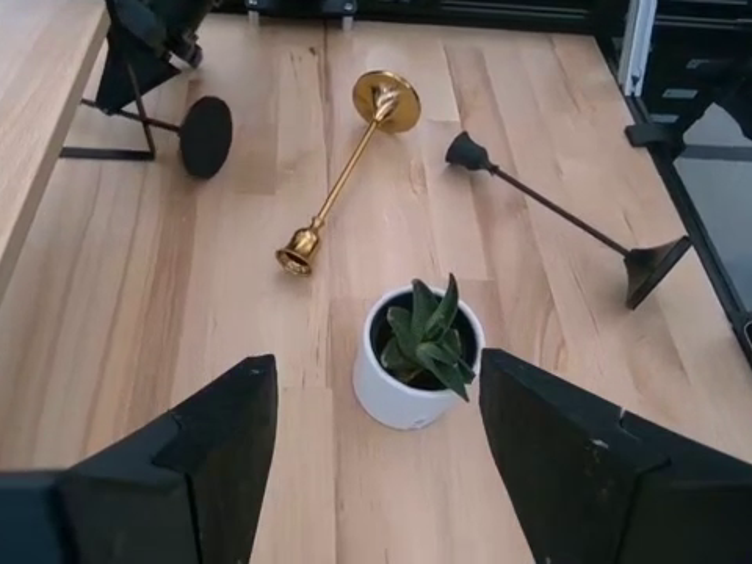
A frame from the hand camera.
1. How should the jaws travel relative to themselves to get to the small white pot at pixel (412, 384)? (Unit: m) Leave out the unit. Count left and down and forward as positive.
-0.036, +0.106, +0.174
